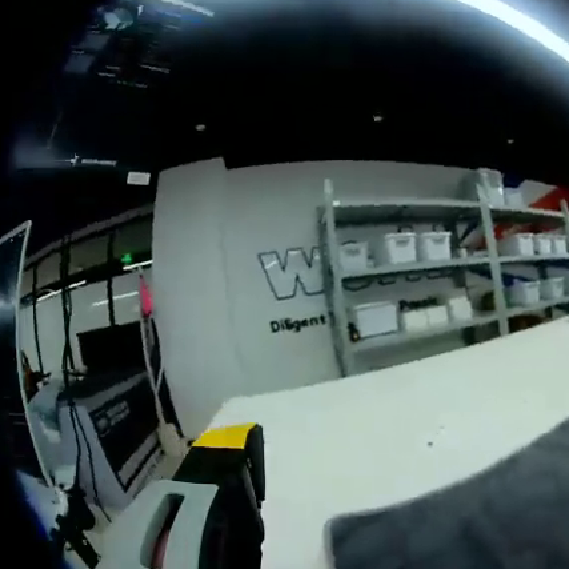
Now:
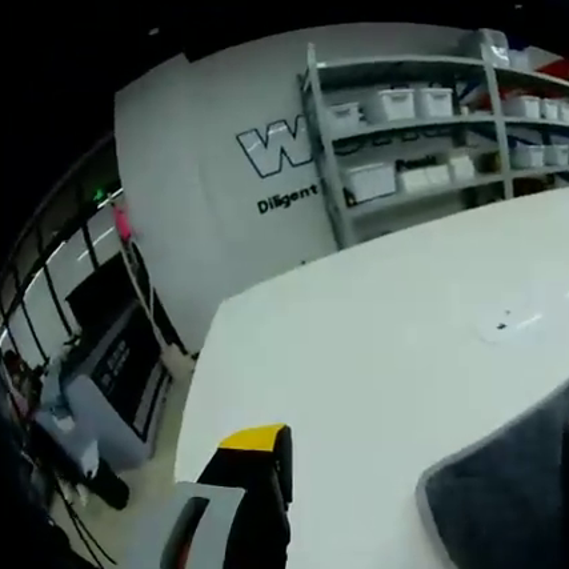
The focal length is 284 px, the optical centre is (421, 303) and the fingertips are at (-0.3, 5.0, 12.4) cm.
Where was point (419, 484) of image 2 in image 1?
[327, 524]
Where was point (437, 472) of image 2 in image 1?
[344, 519]
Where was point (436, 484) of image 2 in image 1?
[340, 526]
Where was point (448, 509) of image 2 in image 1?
[345, 546]
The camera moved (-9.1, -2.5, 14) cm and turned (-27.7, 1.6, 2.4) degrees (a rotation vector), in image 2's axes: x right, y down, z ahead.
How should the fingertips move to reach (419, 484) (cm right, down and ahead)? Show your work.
Match in image 1: (327, 524)
Lens distortion: too large to triangulate
Depth ≈ 19.3 cm
Right of the camera ≈ -0.2 cm
Down from the camera ≈ 14.4 cm
From the fingertips = (right, down, depth) - fingertips = (-0.2, 14.4, 19.3) - (-0.3, 5.0, 12.4) = (0.1, 9.4, 6.9) cm
Between the fingers? no
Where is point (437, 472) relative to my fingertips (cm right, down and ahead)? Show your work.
Match in image 1: (344, 519)
Lens distortion: too large to triangulate
Depth ≈ 19.6 cm
Right of the camera ≈ 1.3 cm
Down from the camera ≈ 13.4 cm
From the fingertips = (right, down, depth) - fingertips = (1.3, 13.4, 19.6) - (-0.3, 5.0, 12.4) = (1.6, 8.4, 7.2) cm
Between the fingers? no
